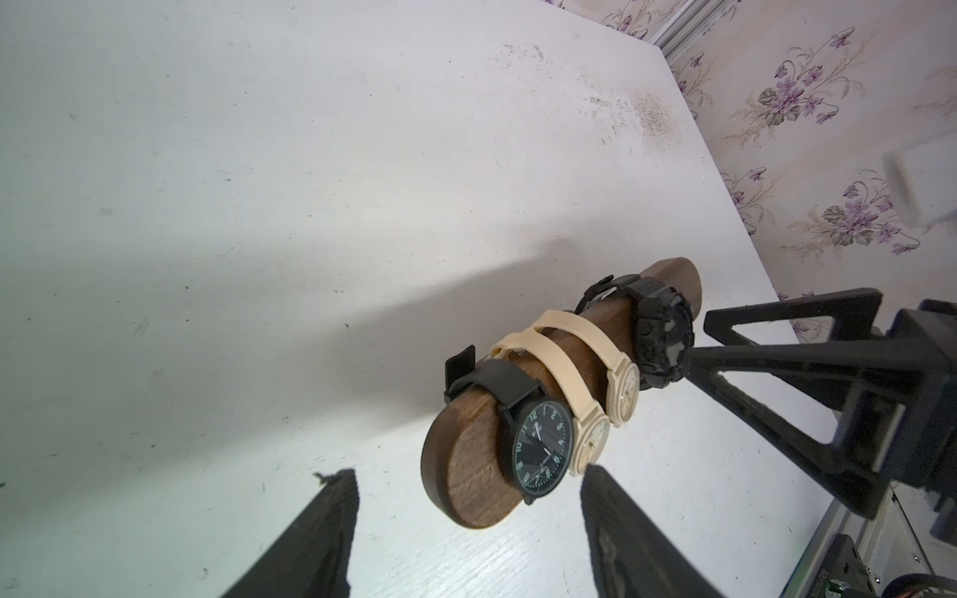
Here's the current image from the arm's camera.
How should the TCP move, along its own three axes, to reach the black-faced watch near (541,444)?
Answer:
3.0 cm right, then 3.4 cm down, then 4.2 cm forward
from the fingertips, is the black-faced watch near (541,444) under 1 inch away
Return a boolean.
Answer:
False
